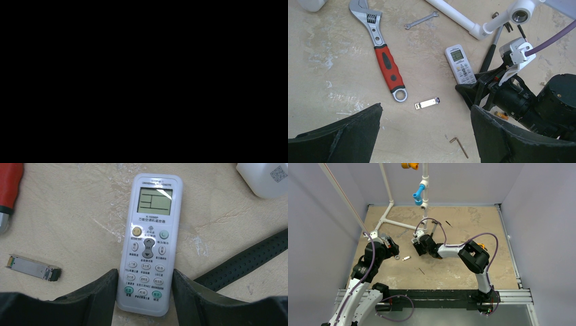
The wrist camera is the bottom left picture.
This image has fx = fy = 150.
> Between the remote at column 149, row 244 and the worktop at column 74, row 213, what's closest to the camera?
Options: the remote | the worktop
the remote
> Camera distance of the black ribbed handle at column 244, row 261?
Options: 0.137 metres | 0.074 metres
0.137 metres
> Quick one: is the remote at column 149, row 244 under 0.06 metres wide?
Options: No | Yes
Yes
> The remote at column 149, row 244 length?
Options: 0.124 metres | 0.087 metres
0.124 metres
